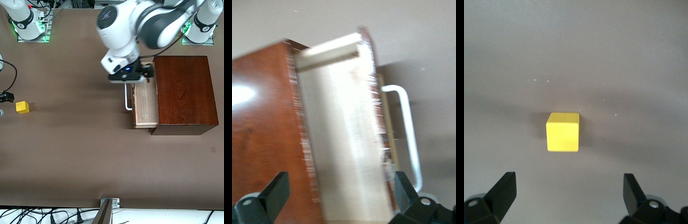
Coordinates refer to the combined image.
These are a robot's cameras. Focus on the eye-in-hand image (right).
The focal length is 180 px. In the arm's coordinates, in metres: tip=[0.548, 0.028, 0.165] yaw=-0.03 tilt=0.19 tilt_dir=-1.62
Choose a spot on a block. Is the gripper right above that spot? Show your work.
Block: pixel (563, 132)
Going straight down, the gripper lands at: (575, 125)
Error right in the picture ≈ -0.020 m
Error up in the picture ≈ -0.010 m
Picture right, in the arm's axes = (cos(yaw), sin(yaw)) = (cos(-0.03), sin(-0.03)) = (1.000, -0.030)
Picture up, in the arm's axes = (-sin(yaw), cos(yaw)) = (0.030, 1.000)
Move = error right * picture right + error up * picture up = -0.020 * (1.000, -0.030) + (-0.010) * (0.030, 1.000) = (-0.020, -0.009) m
New position = tip + move = (0.548, 0.028) + (-0.020, -0.009) = (0.528, 0.019) m
Distance to move = sqrt((-0.020)^2 + (-0.009)^2) = 0.022 m
Lined up (within 0.02 m)? 0.022 >= 0.02, so no
